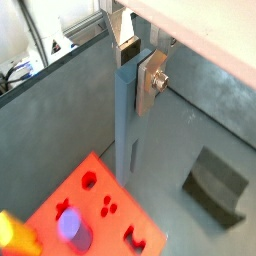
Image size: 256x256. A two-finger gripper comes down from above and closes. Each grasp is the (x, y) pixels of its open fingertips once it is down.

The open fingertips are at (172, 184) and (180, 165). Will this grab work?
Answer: No

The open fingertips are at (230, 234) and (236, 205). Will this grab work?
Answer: No

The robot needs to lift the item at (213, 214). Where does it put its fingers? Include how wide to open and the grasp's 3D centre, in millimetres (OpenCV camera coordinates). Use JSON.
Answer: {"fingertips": [[204, 215], [212, 191]], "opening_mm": 53, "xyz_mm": [196, 131, 363]}

